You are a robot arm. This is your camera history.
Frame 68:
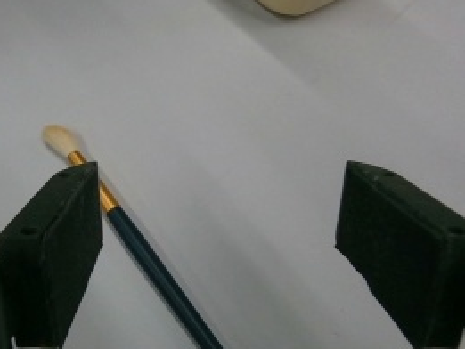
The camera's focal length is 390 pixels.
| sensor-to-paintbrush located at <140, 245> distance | 6.1 in |
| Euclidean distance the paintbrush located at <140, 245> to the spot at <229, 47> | 5.0 in |
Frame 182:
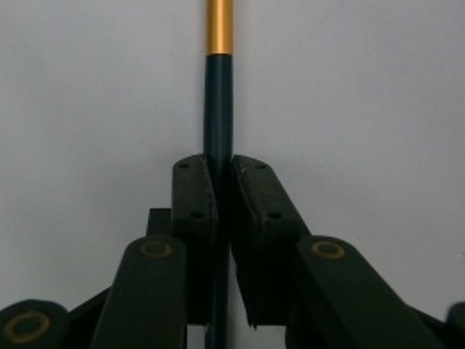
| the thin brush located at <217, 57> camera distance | 4.1 in |
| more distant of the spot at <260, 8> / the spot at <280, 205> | the spot at <260, 8> |
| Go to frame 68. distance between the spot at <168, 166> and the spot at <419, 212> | 4.7 in |
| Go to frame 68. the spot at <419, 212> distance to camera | 3.1 in |
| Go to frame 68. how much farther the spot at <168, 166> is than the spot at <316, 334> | 1.1 in |
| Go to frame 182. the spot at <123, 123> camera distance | 4.2 in |
